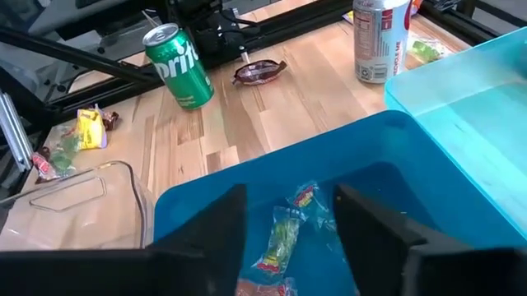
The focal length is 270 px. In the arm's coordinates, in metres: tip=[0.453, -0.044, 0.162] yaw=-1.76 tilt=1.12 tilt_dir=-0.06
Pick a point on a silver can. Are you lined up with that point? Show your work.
Silver can: at (381, 16)
Spot straight below the gripper: below the image
Error right in the image ≈ 0.105 m
Error up in the image ≈ 0.252 m
Image right, in the arm's axes = (cos(yaw), sin(yaw)) = (cos(-1.76), sin(-1.76)) = (-0.188, -0.982)
Image up, in the arm's axes = (-sin(yaw), cos(yaw)) = (0.982, -0.188)
Move = error right × image right + error up × image up = 0.105 × (-0.188, -0.982) + 0.252 × (0.982, -0.188) = (0.228, -0.150) m
Target = tip + move = (0.453, -0.044) + (0.228, -0.150) = (0.681, -0.194) m
Length of the move = √(0.228² + (-0.150)²) = 0.273 m
Lined up (within 0.02 m)? 0.273 ≥ 0.02, so no
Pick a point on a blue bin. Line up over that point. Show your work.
Blue bin: at (377, 155)
Spot straight below the gripper: below the image
Error right in the image ≈ 0.071 m
Error up in the image ≈ 0.132 m
Image right, in the arm's axes = (cos(yaw), sin(yaw)) = (cos(-1.76), sin(-1.76)) = (-0.188, -0.982)
Image up, in the arm's axes = (-sin(yaw), cos(yaw)) = (0.982, -0.188)
Move = error right × image right + error up × image up = 0.071 × (-0.188, -0.982) + 0.132 × (0.982, -0.188) = (0.116, -0.095) m
Target = tip + move = (0.453, -0.044) + (0.116, -0.095) = (0.569, -0.139) m
Length of the move = √(0.116² + (-0.095)²) = 0.150 m
Lined up before moving (within 0.02 m)? 0.150 ≥ 0.02, so no
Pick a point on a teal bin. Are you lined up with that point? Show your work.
Teal bin: at (462, 94)
Spot straight below the gripper: below the image
Error right in the image ≈ 0.192 m
Error up in the image ≈ 0.207 m
Image right, in the arm's axes = (cos(yaw), sin(yaw)) = (cos(-1.76), sin(-1.76)) = (-0.188, -0.982)
Image up, in the arm's axes = (-sin(yaw), cos(yaw)) = (0.982, -0.188)
Move = error right × image right + error up × image up = 0.192 × (-0.188, -0.982) + 0.207 × (0.982, -0.188) = (0.167, -0.227) m
Target = tip + move = (0.453, -0.044) + (0.167, -0.227) = (0.620, -0.271) m
Length of the move = √(0.167² + (-0.227)²) = 0.282 m
Lined up (within 0.02 m)? 0.282 ≥ 0.02, so no
